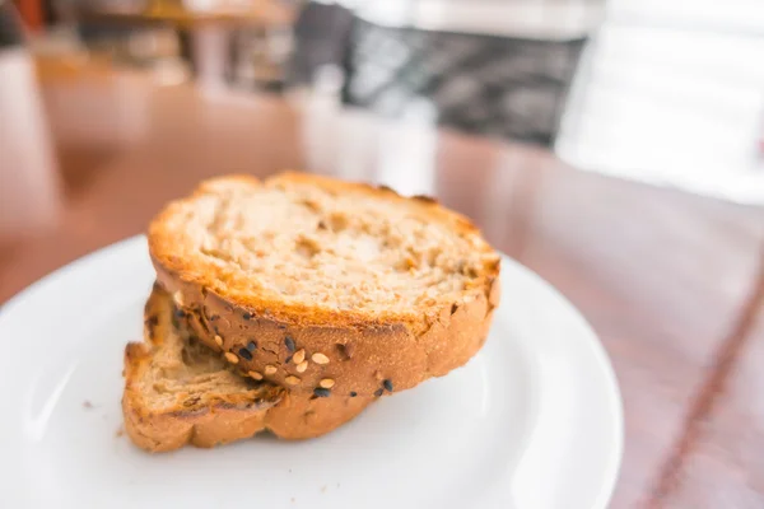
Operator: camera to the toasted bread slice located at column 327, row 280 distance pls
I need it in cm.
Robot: approximately 23.9 cm
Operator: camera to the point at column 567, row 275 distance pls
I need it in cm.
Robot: approximately 31.2 cm
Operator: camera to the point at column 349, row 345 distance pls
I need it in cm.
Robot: approximately 21.6 cm
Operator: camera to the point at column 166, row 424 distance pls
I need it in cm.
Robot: approximately 21.1 cm
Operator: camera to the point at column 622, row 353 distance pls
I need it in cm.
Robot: approximately 26.5 cm
